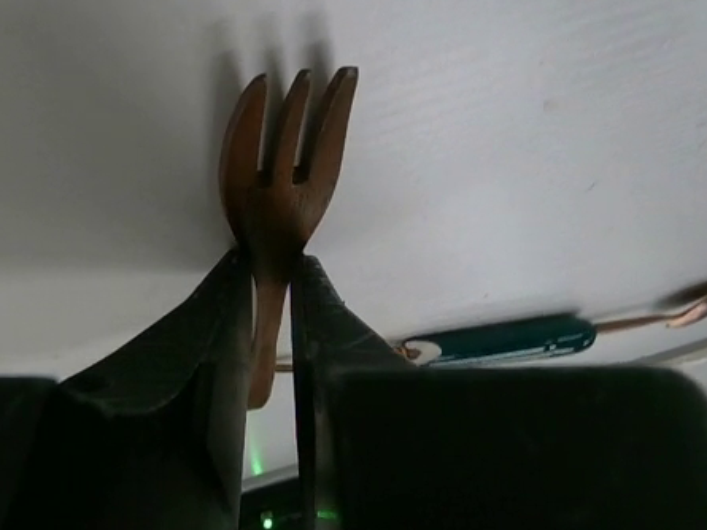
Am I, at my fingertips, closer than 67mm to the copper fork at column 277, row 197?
Yep
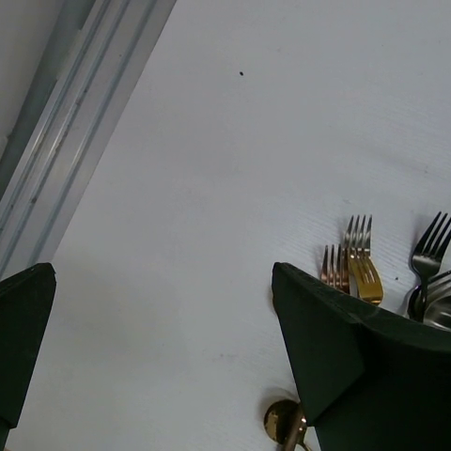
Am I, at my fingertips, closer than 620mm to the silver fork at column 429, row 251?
Yep
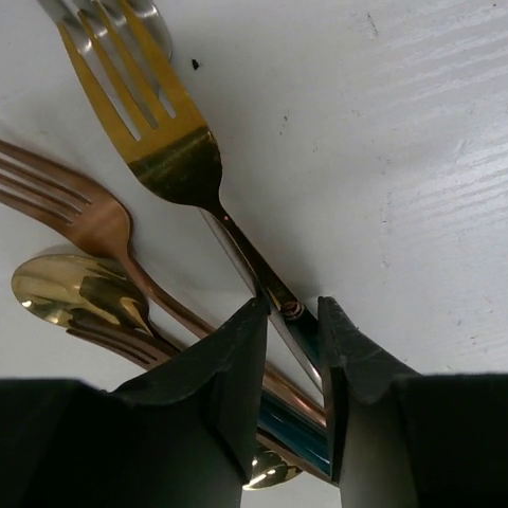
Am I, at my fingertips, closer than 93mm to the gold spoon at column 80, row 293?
Yep
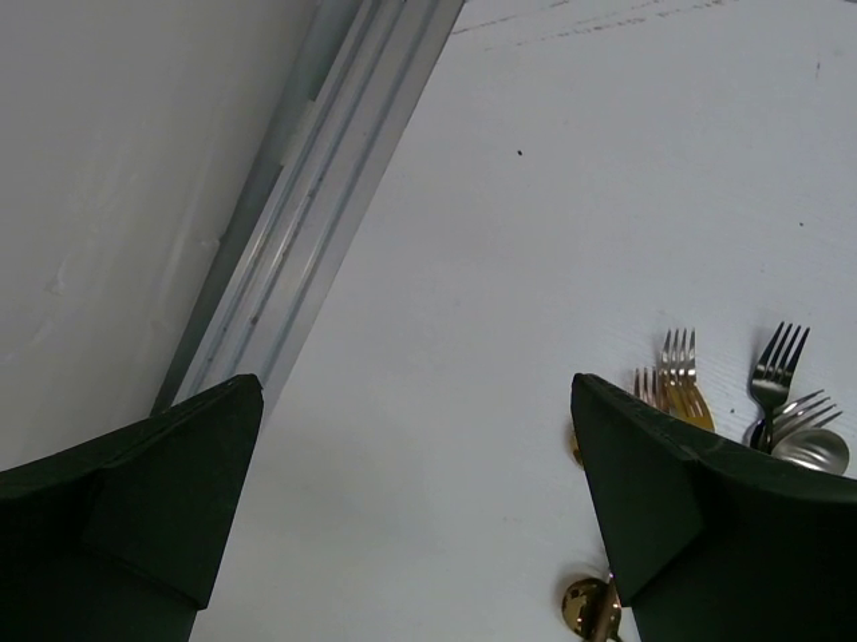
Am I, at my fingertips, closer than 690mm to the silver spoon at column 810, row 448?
Yep
